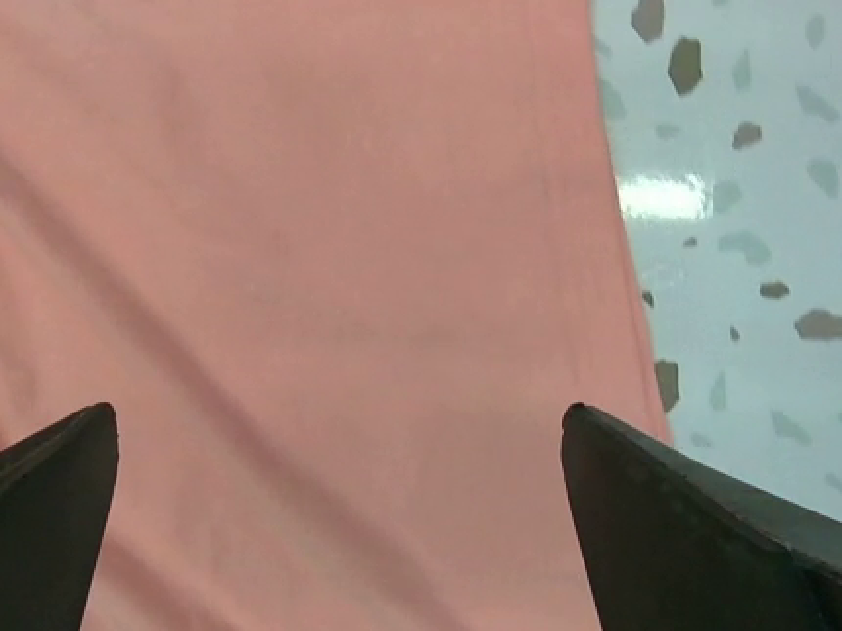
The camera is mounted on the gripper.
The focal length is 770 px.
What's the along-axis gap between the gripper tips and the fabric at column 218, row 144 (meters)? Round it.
approximately 0.17 meters
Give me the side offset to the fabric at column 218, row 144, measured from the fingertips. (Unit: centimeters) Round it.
left: 5 centimeters
